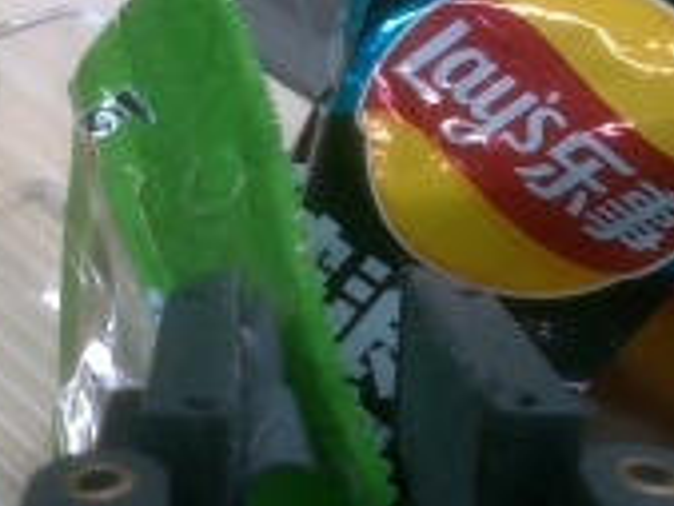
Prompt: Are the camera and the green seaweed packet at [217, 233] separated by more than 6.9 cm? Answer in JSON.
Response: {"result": true}

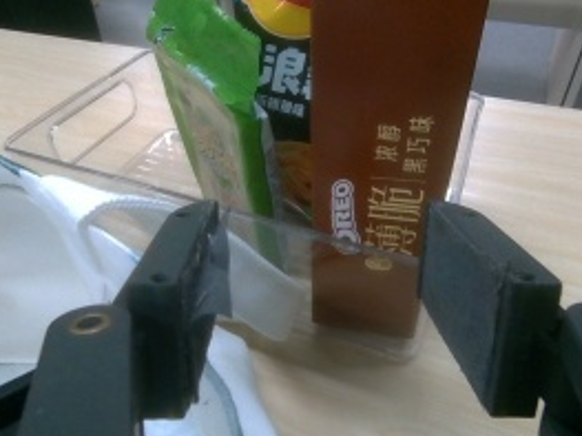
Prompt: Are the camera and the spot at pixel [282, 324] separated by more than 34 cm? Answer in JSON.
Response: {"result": false}

